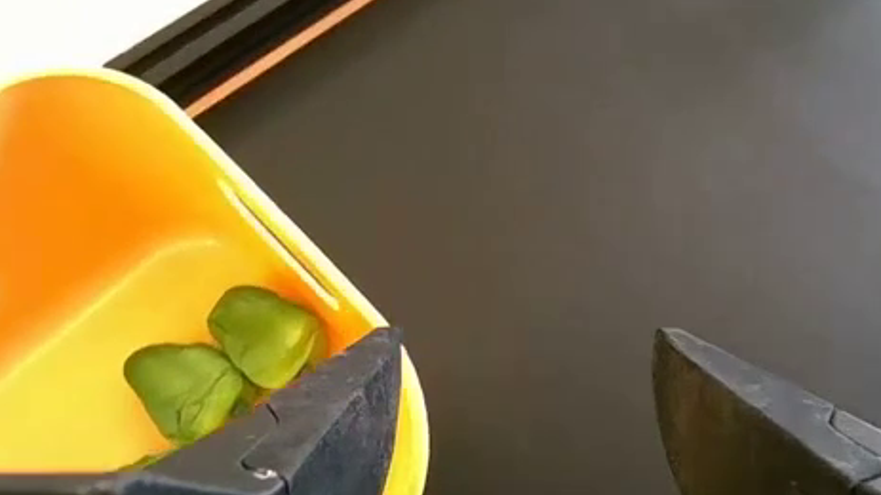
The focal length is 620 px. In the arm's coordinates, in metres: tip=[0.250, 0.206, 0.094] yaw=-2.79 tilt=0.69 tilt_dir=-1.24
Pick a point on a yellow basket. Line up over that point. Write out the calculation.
Yellow basket: at (63, 223)
Going straight down, the gripper lands at: (500, 410)
Error right in the picture ≈ -0.137 m
Error up in the picture ≈ 0.053 m
Picture right, in the arm's axes = (cos(yaw), sin(yaw)) = (cos(-2.79), sin(-2.79)) = (-0.939, -0.344)
Picture up, in the arm's axes = (-sin(yaw), cos(yaw)) = (0.344, -0.939)
Move = error right * picture right + error up * picture up = -0.137 * (-0.939, -0.344) + 0.053 * (0.344, -0.939) = (0.147, -0.003) m
Target = tip + move = (0.250, 0.206) + (0.147, -0.003) = (0.397, 0.203) m
Distance to move = sqrt(0.147^2 + (-0.003)^2) = 0.147 m
Already lined up (within 0.02 m)? 0.147 >= 0.02, so no
